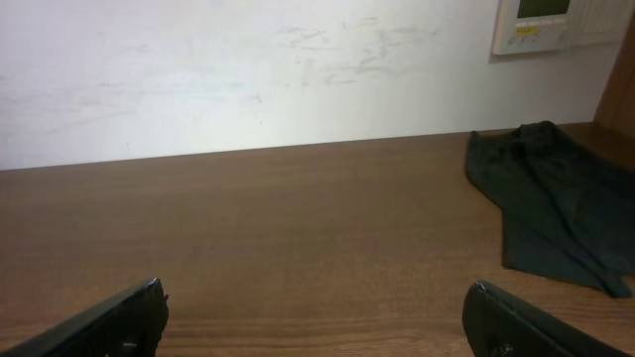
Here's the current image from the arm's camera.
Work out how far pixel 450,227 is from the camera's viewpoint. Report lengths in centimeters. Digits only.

38.1

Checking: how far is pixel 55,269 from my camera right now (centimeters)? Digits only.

37.5

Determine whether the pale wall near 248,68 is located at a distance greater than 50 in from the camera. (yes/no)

no

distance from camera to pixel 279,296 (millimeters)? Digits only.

313

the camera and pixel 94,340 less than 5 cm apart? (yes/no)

no

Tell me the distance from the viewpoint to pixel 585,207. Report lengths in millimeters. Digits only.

384

